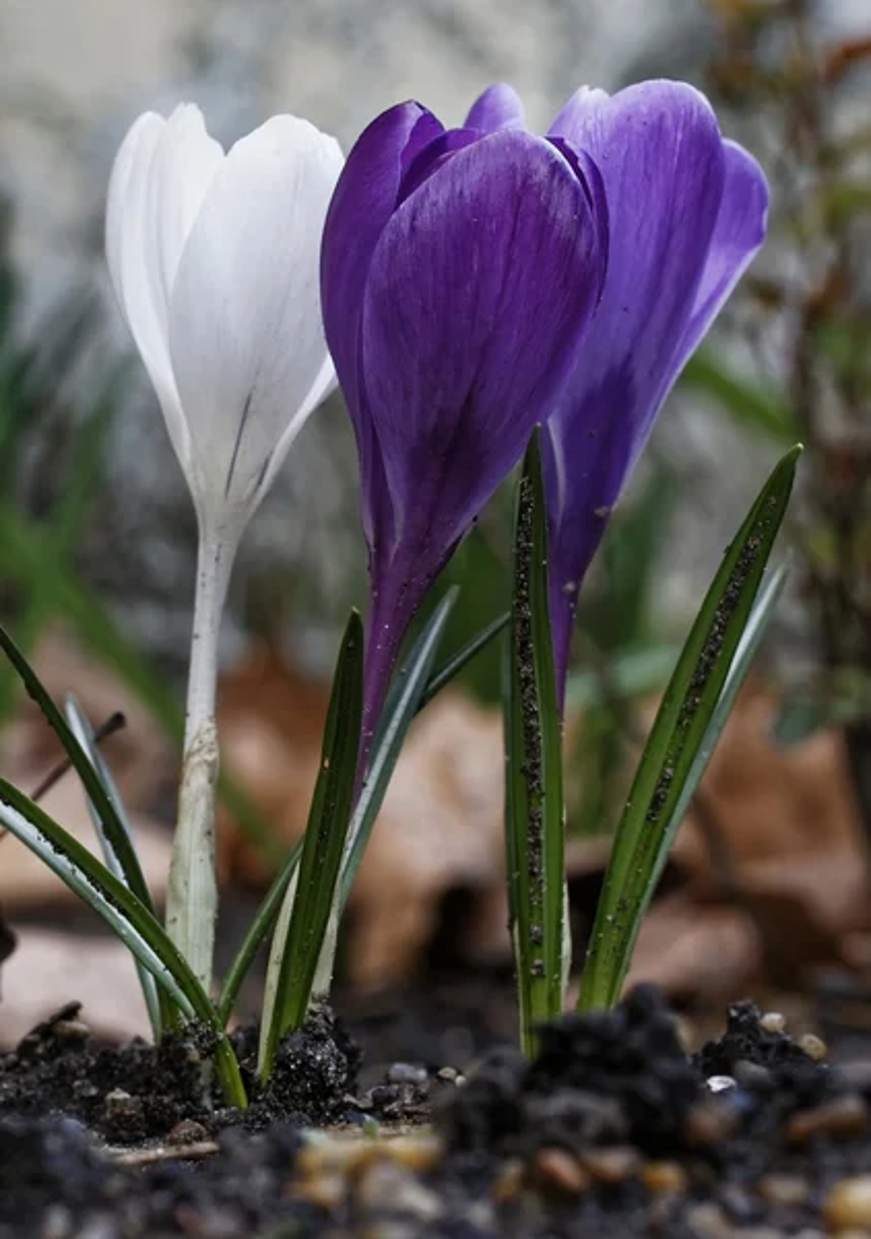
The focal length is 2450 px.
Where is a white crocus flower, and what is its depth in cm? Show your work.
Pixel: (223, 372)
Endpoints: (199, 112), (205, 979)
Apparent size = √((205 - 199)² + (979 - 112)²) = 867 px
True size ≈ 11.2 cm
Depth = focal length · true size / apparent size = 2450 · 11.2 / 867 = 31.6 cm
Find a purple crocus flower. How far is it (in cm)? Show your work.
Pixel: (453, 327)
Endpoints: (366, 748), (496, 91)
Apparent size = √((496 - 366)² + (748 - 91)²) = 670 px
True size ≈ 7.9 cm
Depth = focal length · true size / apparent size = 2450 · 7.9 / 670 = 28.9 cm
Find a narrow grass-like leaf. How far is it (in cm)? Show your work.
Pixel: (531, 773)
Endpoints: (531, 1052), (537, 432)
Apparent size = √((537 - 531)² + (1052 - 432)²) = 620 px
True size ≈ 7.7 cm
Depth = focal length · true size / apparent size = 2450 · 7.7 / 620 = 30.4 cm
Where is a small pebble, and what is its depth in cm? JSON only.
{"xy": [397, 1192], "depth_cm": 24.3}
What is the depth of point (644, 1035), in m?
0.25
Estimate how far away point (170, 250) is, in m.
0.32
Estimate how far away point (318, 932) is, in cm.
30.4
